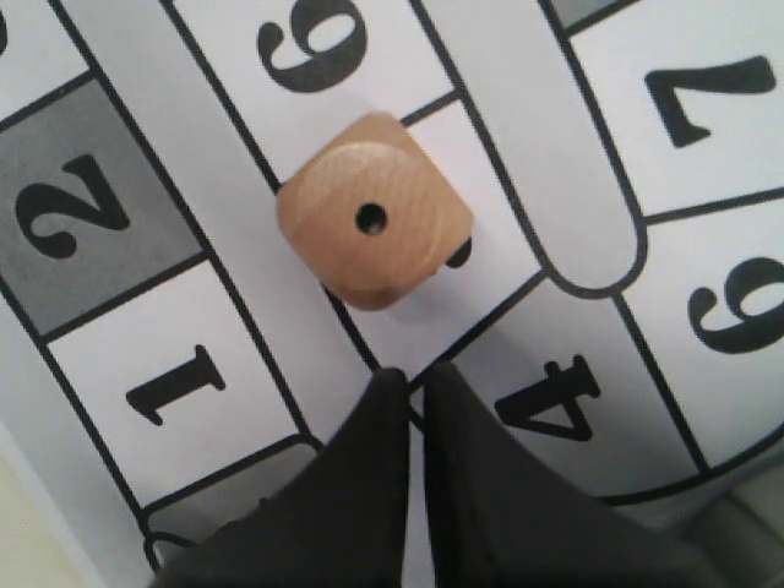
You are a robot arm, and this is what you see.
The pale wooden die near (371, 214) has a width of 2.9cm.
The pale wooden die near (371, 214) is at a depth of 10.6cm.
